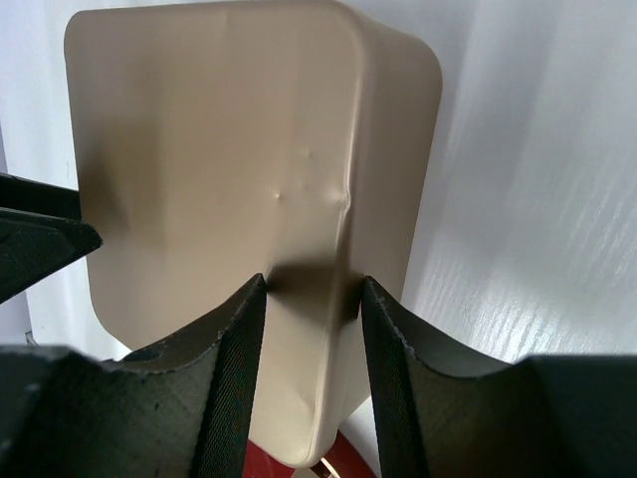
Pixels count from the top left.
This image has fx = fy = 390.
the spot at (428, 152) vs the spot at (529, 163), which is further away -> The spot at (428, 152)
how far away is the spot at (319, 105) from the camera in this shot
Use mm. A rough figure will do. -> 117 mm
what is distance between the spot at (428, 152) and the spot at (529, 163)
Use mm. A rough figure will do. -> 39 mm
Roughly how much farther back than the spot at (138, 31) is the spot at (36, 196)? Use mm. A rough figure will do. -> 70 mm
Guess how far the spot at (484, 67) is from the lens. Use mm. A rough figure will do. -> 146 mm
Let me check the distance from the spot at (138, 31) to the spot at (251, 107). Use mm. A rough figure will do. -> 74 mm
